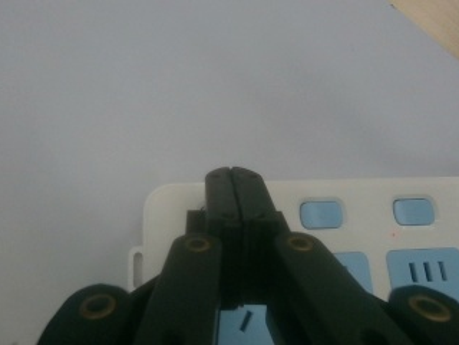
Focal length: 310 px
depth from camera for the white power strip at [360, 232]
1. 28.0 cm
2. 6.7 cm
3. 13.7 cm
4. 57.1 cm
3

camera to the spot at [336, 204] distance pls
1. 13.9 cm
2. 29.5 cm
1

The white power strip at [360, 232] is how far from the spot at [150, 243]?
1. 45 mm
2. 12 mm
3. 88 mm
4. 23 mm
3

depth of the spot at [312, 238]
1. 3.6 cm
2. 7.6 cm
2

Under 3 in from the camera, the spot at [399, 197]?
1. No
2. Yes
1

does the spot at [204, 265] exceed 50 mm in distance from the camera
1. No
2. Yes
2

